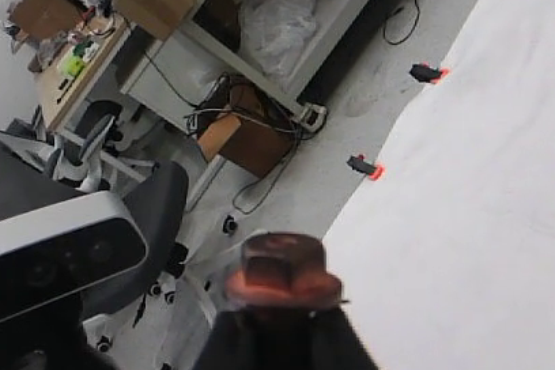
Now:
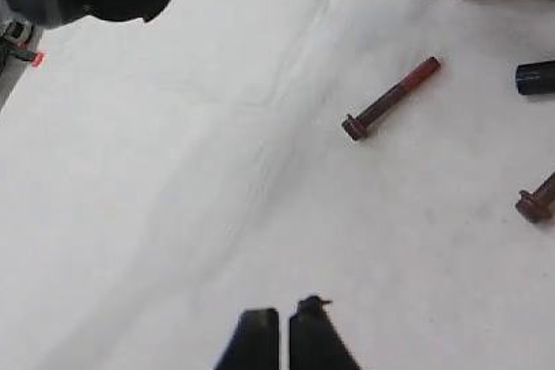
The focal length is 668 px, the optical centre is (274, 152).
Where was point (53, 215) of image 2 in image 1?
[395, 357]
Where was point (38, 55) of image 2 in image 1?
[379, 167]
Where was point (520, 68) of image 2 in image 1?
out of view
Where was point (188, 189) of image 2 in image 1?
out of view
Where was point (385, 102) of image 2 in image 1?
out of view
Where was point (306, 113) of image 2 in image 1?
out of view
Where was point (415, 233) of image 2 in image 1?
out of view
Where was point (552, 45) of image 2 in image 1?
out of view
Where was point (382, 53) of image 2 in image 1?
out of view
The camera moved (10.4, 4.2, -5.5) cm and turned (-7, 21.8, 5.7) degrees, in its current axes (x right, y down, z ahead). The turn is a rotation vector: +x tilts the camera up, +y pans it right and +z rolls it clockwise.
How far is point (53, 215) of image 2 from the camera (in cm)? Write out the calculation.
In image 1: (395, 357)
Lens distortion: small
With the camera's turn undone = (395, 357) rotated by (7, -21.8, -5.7) degrees = (153, 270)
Disparity in x = 153 - 53 = 100 px
Pixels from centre = 153 - 274 = -121 px
Depth = (focal length × move right - pixels from centre × move ahead) / disparity = (668 × 10.4 - (-121) × (-5.5)) / 100 = (6947.2 - 665.5) / 100 = 6281.7 / 100 = 62.8 cm
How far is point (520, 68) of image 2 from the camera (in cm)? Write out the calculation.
In image 1: out of view, so can't triangulate
Estimated depth ≈ 38.9 cm
